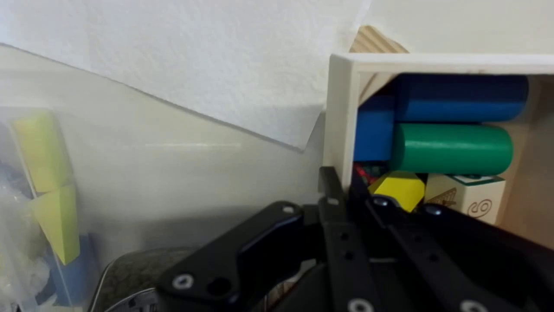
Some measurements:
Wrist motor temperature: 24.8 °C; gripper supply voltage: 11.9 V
Q1. gripper aperture needed for the green cylinder located at column 454, row 149? Give it in m. Just the number.
A1. 0.027

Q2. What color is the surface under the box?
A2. White or off-white

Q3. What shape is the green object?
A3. A cylinder

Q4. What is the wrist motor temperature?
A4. The wrist motor temperature is 24.8 °C.

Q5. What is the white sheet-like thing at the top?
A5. A paper towel or cloth

